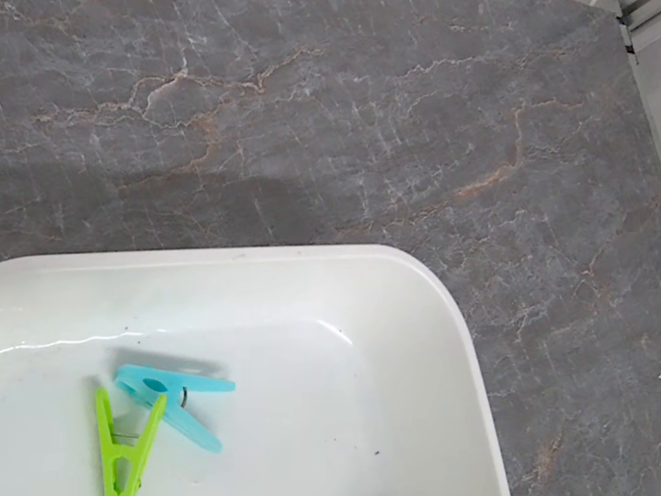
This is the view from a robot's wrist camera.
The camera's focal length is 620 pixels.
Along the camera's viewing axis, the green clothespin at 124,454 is 23 cm out.
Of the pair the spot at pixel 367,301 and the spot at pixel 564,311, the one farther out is the spot at pixel 564,311.
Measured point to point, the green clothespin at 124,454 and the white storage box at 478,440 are 16 cm apart.
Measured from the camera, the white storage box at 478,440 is 29 cm away.
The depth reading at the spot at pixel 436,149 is 44 cm.
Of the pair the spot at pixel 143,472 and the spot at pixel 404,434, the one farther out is the spot at pixel 404,434.
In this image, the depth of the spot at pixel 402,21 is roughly 46 cm.
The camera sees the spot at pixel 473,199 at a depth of 45 cm.
